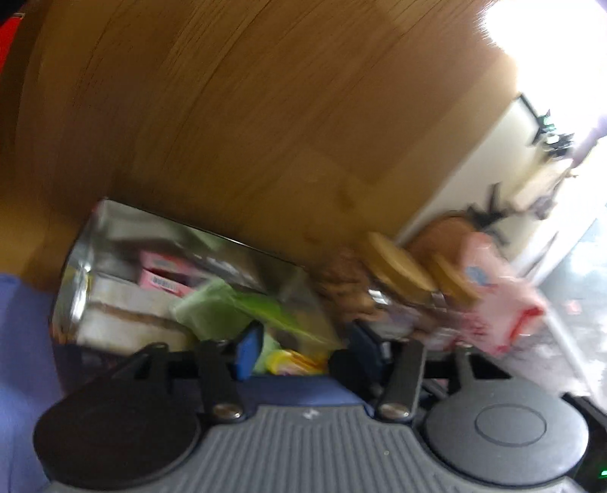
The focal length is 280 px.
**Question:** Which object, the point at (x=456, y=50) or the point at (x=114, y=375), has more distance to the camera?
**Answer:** point at (x=456, y=50)

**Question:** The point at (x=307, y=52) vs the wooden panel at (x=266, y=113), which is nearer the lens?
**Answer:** point at (x=307, y=52)

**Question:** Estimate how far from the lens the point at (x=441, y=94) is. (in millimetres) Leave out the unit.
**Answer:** 201

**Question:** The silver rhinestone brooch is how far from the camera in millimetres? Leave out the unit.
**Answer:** No silver rhinestone brooch visible.

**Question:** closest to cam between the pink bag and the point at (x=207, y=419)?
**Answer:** point at (x=207, y=419)

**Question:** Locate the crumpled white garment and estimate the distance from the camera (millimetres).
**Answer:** Not in this picture.

